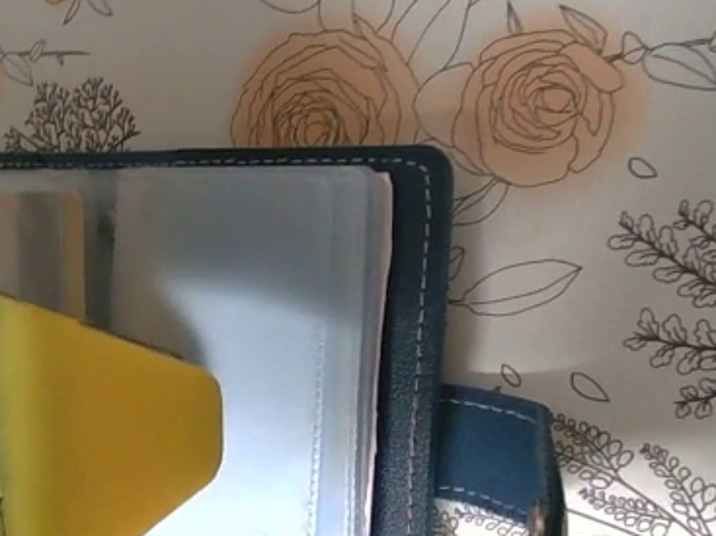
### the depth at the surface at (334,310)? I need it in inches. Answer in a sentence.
The range from the camera to the surface at (334,310) is 5.3 inches.

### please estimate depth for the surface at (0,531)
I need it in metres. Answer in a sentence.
The camera sees the surface at (0,531) at a depth of 0.074 metres.

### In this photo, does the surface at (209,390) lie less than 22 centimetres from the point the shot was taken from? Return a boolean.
True

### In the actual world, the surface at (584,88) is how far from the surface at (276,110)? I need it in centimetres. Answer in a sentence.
Measured in 3D, the distance from the surface at (584,88) to the surface at (276,110) is 5.8 centimetres.

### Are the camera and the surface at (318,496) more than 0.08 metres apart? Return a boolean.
True

